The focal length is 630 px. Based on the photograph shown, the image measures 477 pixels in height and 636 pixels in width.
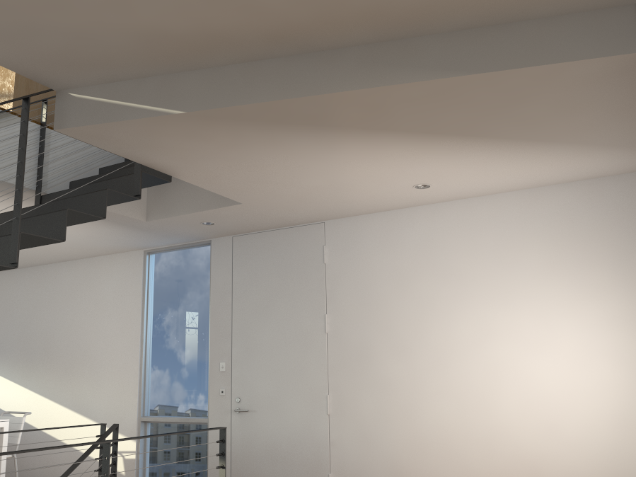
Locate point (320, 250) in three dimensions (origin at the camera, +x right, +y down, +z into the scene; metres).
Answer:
(0.02, 0.09, 4.87)

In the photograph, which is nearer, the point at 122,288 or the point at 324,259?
the point at 324,259

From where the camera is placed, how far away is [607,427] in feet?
12.2

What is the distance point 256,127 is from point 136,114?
57 centimetres

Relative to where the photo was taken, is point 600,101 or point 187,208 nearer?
point 600,101

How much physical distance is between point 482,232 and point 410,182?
0.68m

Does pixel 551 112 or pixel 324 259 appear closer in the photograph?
pixel 551 112

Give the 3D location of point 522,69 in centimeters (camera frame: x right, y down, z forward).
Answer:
(82, -68, 256)

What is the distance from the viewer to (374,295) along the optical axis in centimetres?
458

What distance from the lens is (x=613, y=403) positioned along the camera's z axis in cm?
372

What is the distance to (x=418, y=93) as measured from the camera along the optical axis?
9.02 ft

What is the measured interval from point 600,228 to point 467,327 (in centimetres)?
103

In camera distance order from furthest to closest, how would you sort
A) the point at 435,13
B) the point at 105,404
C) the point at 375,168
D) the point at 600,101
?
the point at 105,404 > the point at 375,168 > the point at 600,101 > the point at 435,13

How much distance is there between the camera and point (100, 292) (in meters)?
5.98

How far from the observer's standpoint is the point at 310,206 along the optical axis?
4486 millimetres

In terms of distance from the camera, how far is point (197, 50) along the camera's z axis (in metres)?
2.75

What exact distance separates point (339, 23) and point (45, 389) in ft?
16.7

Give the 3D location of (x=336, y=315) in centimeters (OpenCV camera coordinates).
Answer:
(14, 58, 470)

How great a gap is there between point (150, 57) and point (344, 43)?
87 cm

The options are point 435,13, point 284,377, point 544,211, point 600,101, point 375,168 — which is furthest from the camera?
point 284,377

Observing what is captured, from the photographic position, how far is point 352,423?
4481mm

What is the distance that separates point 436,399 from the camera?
423cm

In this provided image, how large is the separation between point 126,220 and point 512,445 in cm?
315
